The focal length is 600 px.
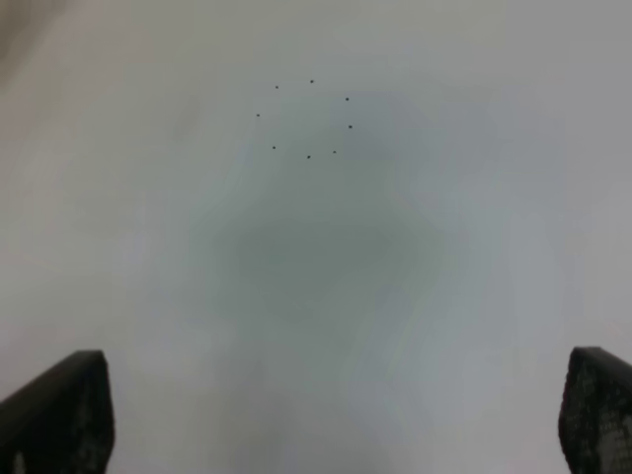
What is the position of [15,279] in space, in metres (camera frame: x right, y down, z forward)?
(-0.189, 0.026, 0.380)

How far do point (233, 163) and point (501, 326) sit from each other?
0.706 feet

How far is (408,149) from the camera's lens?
446mm

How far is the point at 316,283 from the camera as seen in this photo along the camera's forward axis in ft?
1.239

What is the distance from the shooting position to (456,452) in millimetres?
318

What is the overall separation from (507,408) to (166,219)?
0.798ft

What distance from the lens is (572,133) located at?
45.5 cm

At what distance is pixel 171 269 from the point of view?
38.4 cm

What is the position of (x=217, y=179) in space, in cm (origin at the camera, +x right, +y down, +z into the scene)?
(-7.1, -4.2, 42.9)

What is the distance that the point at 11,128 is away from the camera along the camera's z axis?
0.459 m

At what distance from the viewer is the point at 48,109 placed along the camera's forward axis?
0.471 meters

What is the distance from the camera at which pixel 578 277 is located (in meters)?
0.382

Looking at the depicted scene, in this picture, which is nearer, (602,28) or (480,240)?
(480,240)

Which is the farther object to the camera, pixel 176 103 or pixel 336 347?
pixel 176 103

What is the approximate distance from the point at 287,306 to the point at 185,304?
6.3 cm

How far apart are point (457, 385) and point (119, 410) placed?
187 mm

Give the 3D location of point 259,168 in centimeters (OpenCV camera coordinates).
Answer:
(-4.3, -5.0, 43.4)

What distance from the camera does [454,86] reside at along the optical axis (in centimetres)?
48.6

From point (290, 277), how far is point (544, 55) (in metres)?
0.300

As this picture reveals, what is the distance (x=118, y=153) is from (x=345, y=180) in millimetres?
167

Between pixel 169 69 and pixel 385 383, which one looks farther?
pixel 169 69
